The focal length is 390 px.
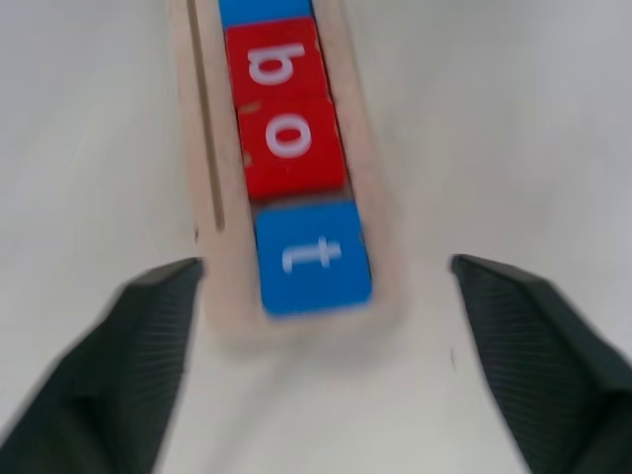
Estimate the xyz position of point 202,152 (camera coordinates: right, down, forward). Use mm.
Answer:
(-38, -30, 138)

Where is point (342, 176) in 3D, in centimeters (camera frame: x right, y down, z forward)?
(1.1, -2.0, 13.1)

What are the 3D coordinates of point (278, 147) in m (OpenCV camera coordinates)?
(-0.011, -0.030, 0.132)

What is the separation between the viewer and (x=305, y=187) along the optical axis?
12.9cm

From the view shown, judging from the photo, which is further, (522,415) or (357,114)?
(357,114)

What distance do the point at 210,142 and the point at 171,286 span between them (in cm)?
7.4

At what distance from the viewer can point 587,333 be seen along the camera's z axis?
6.5 centimetres

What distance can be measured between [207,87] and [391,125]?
0.247 feet

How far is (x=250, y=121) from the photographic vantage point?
0.134 m

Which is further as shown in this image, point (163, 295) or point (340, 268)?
point (340, 268)

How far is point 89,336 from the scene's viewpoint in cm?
6.7

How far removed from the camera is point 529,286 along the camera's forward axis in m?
0.074

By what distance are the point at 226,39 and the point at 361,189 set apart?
0.075m

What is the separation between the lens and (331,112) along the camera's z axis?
0.136 metres

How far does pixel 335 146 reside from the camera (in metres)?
0.133

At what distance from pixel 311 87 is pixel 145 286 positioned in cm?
9.4

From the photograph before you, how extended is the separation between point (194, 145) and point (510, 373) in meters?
0.119

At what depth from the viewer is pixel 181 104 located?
145 millimetres

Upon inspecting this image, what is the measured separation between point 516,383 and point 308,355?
0.267 feet

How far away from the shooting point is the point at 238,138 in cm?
13.8

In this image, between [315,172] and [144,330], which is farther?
[315,172]
